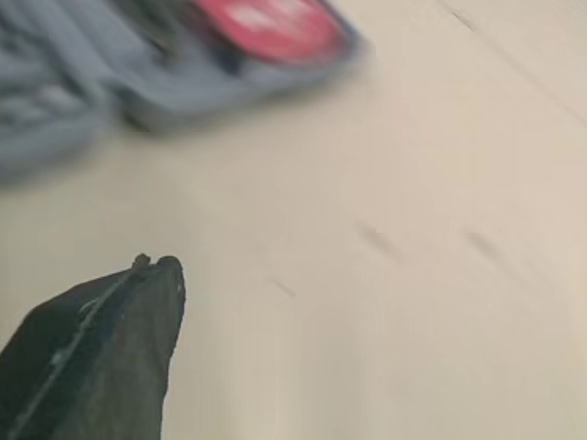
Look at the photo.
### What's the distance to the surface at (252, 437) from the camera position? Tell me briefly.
About 18.0 centimetres.

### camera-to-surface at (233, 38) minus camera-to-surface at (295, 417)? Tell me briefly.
Looks like 7.7 centimetres.

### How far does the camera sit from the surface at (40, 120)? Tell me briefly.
Approximately 21.6 centimetres.

